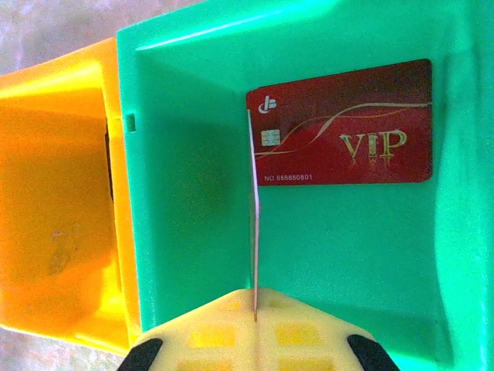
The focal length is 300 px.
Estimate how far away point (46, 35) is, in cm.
25.6
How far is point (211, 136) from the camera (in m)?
0.147
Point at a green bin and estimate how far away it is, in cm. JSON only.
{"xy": [394, 258], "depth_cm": 14.5}
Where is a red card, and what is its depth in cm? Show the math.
Pixel: (357, 127)
Endpoints: (252, 127), (431, 120)
Size in pixels = sqrt((431 - 252)^2 + (127 - 120)^2) = 179 px
Actual size: about 8.6 cm
Depth = focal length * actual size / size in pixels = 300 * 8.6 / 179 = 14.4 cm
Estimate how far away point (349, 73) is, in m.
0.143
